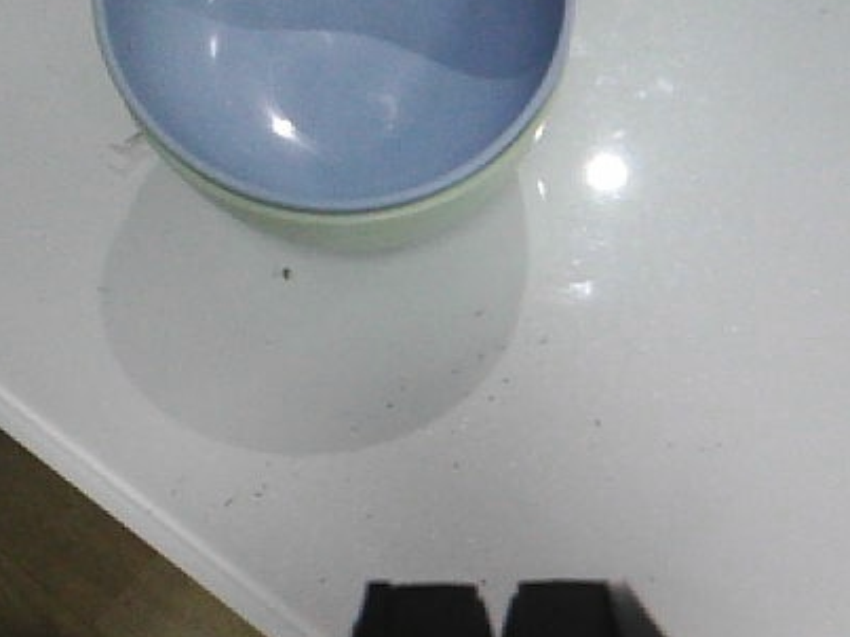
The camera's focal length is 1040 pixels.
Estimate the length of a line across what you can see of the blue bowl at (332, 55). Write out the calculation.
Physical size ≈ 12.9 cm
Edge pixels: (104, 55), (562, 55)
Size in the image = 562 - 104 = 458 px
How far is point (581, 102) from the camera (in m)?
0.37
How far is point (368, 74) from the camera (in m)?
0.36
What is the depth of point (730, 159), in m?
0.37
